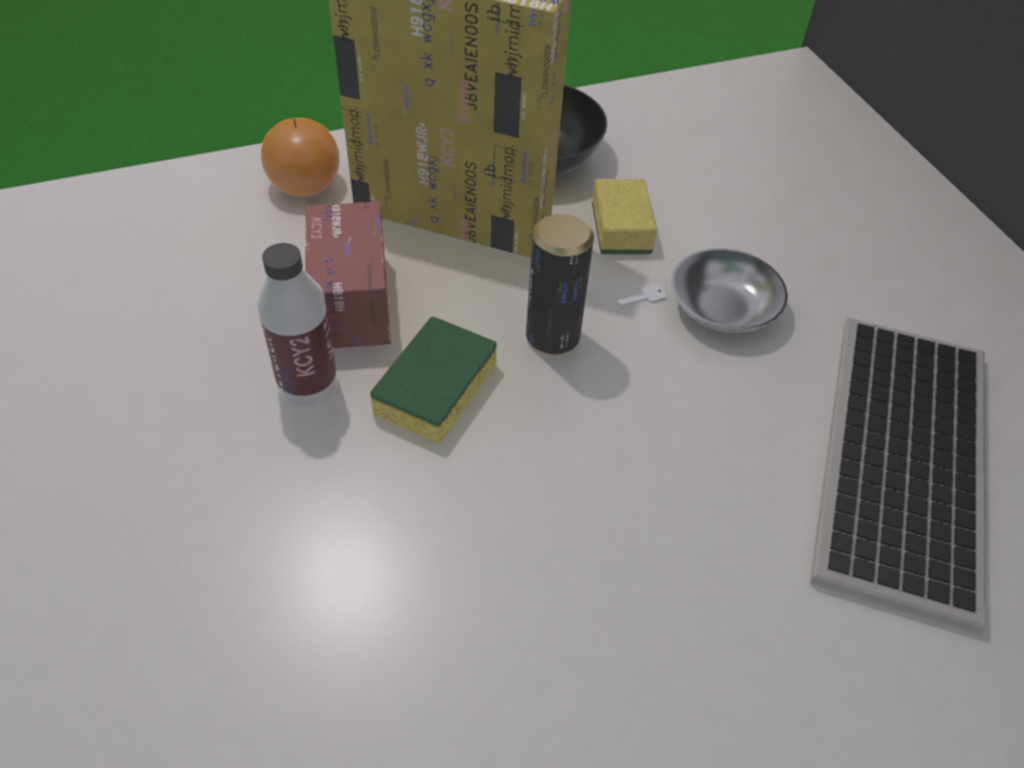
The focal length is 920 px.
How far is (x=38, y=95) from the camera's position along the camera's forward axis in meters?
2.74

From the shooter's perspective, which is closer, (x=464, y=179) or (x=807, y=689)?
(x=807, y=689)

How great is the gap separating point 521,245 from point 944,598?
509 millimetres

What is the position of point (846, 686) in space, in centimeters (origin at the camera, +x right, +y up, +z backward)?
(24.6, -22.2, -67.5)

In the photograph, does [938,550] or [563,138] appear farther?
[563,138]

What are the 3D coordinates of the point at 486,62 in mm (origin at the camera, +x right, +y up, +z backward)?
(-22, 282, -807)

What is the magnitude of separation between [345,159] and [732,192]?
1.456ft

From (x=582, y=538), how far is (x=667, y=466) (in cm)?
10.6

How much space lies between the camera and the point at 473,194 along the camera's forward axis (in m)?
0.92

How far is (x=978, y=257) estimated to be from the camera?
987 millimetres

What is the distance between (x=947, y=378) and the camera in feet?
2.79

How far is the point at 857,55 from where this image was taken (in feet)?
3.83

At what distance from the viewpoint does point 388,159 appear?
0.93 m

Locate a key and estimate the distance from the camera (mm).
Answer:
[647, 294], 927 mm

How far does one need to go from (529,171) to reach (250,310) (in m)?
0.30

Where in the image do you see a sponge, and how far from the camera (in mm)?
(623, 216), 955 mm

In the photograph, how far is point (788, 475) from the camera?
794 mm

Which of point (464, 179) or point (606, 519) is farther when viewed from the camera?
point (464, 179)

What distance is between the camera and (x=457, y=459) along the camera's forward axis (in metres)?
0.79
